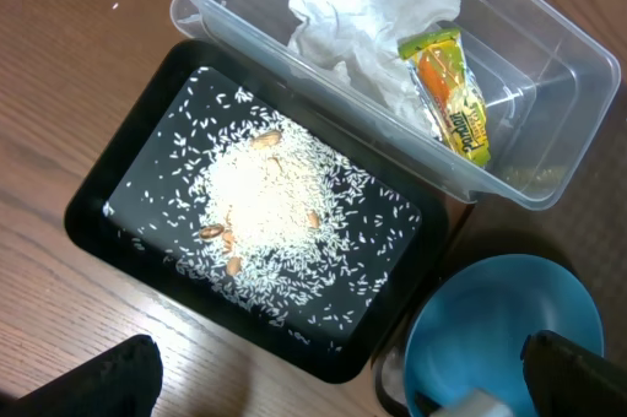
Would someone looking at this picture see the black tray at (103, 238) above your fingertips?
Yes.

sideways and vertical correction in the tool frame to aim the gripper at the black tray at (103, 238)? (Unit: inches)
The alignment correction needed for the black tray at (103, 238) in the end effector's frame is 7.8 inches to the left and 3.6 inches down.

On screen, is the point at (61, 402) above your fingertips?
No.

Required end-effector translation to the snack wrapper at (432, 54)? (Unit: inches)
To get to the snack wrapper: 3.1 inches to the right, 1.8 inches up and 11.1 inches forward.

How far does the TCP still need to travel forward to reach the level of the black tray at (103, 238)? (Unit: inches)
Still 8.6 inches.

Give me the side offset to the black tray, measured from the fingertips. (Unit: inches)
7.8 inches to the left, more or less.

